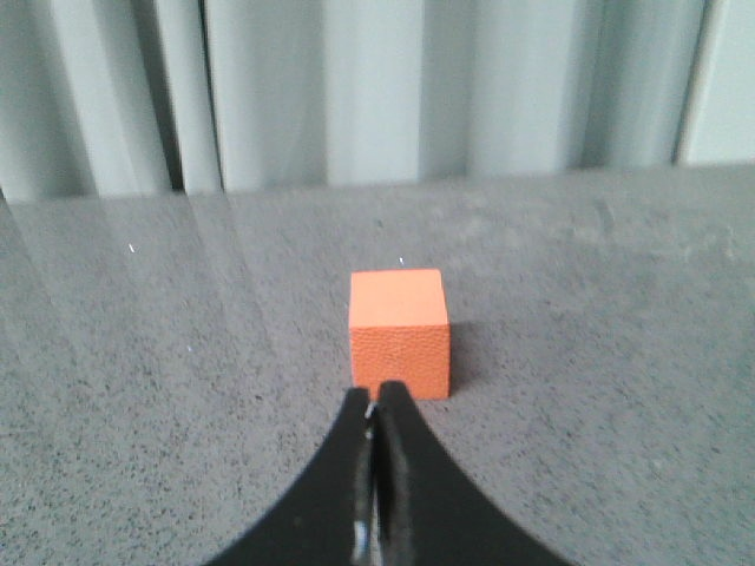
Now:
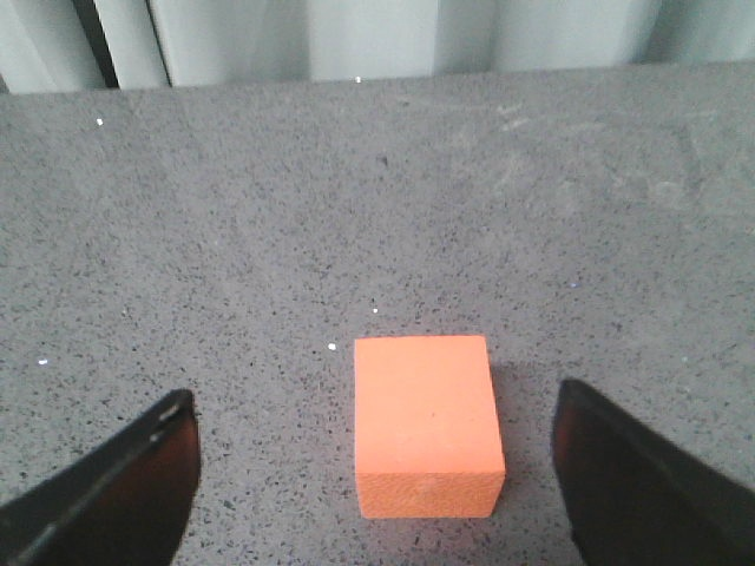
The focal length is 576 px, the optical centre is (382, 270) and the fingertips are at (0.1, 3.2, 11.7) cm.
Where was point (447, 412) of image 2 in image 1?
[411, 301]
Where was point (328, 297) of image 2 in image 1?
[334, 291]
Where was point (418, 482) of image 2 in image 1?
[392, 341]
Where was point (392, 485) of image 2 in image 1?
[374, 345]
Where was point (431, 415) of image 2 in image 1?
[400, 303]
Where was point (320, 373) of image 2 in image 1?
[327, 330]
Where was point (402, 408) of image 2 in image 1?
[381, 300]
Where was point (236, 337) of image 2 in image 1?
[266, 313]
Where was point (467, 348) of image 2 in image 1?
[425, 274]
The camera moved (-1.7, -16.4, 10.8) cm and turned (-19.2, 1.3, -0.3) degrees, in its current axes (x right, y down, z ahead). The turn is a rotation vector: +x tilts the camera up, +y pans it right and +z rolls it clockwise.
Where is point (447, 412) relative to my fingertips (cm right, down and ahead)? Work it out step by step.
Match in image 1: (411, 301)
Lens distortion: small
With the camera's turn undone = (411, 301) rotated by (19.2, -1.3, 0.3) degrees = (399, 104)
Shift in y = 104 - 412 = -308 px
Pixels from centre = 104 - 270 = -166 px
Depth = (focal length * move down - pixels from centre * move ahead) / shift = (576 * (-16.4) - (-166) * 10.8) / (-308) = (-9446.4 - (-1792.8)) / (-308) = -7653.6 / (-308) = 24.8 cm
Right of the camera = (x - centre x) * depth / focal length = (447 - 382) * 24.8 / 576 = 2.8 cm
Down from the camera = (y - centre y) * depth / focal length = (412 - 270) * 24.8 / 576 = 6.1 cm
Offset = (right, down, depth) - fingertips = (2.8, 6.1, 24.8) - (0.1, 3.2, 11.7) = (2.7, 2.9, 13.1) cm
Would the fingertips close on that exact spot? no
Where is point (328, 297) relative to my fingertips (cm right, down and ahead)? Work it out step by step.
Match in image 1: (334, 291)
Lens distortion: small
With the camera's turn undone = (334, 291) rotated by (19.2, -1.3, 0.3) degrees = (319, 92)
Shift in y = 92 - 297 = -205 px
Pixels from centre = 92 - 270 = -178 px
Depth = (focal length * move down - pixels from centre * move ahead) / shift = (576 * (-16.4) - (-178) * 10.8) / (-205) = (-9446.4 - (-1922.4)) / (-205) = -7524 / (-205) = 36.7 cm
Right of the camera = (x - centre x) * depth / focal length = (328 - 382) * 36.7 / 576 = -3.4 cm
Down from the camera = (y - centre y) * depth / focal length = (297 - 270) * 36.7 / 576 = 1.7 cm
Offset = (right, down, depth) - fingertips = (-3.4, 1.7, 36.7) - (0.1, 3.2, 11.7) = (-3.5, -1.5, 25.0) cm
Would the fingertips close on that exact spot? no
